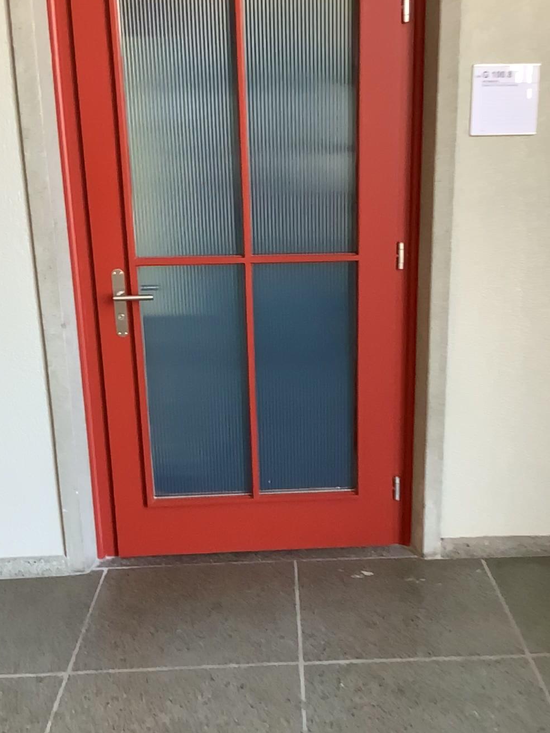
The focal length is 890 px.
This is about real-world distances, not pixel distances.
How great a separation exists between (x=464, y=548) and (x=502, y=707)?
905 millimetres

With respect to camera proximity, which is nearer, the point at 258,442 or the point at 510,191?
the point at 510,191

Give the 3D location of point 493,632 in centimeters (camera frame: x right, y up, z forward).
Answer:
(69, -84, 277)

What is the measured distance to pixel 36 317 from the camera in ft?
9.88

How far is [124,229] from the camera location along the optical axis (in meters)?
3.04

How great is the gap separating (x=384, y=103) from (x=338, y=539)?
1573mm

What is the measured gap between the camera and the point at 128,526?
328cm

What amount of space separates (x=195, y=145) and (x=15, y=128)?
57 centimetres

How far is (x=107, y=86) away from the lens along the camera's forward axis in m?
2.92

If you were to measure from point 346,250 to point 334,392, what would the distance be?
0.51 m

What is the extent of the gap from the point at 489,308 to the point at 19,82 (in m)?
1.68

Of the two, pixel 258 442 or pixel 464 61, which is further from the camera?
pixel 258 442

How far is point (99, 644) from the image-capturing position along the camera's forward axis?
2778mm

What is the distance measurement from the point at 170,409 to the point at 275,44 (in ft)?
4.18

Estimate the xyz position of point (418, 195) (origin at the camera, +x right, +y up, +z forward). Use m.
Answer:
(0.48, 0.57, 2.96)

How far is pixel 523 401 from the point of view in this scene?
313 centimetres

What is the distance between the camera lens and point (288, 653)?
2.70 metres

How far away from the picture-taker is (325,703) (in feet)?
8.04

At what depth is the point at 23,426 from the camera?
311cm

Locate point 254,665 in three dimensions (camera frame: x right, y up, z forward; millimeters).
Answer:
(-61, -890, 2641)
